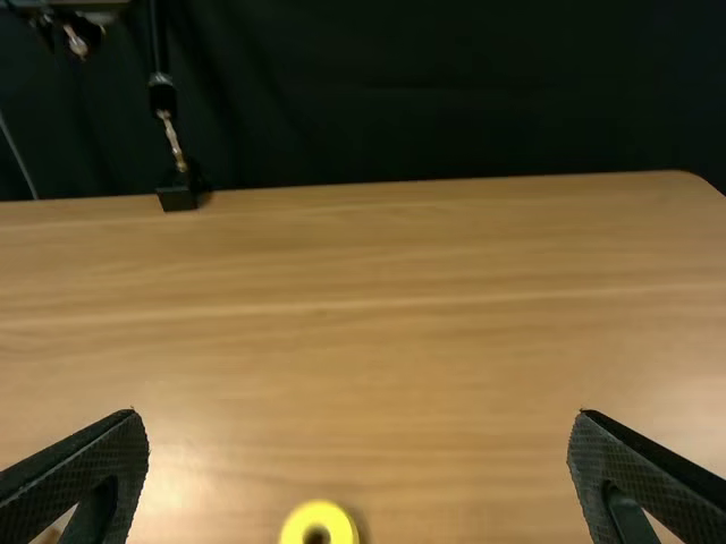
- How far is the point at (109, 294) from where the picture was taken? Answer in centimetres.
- roughly 46.6 cm
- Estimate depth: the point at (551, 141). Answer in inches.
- roughly 26.3 in
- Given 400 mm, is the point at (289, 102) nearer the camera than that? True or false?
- false
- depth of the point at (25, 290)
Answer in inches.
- roughly 18.8 in
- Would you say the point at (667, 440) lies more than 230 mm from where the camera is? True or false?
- true
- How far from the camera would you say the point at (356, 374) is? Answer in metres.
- roughly 0.376 m
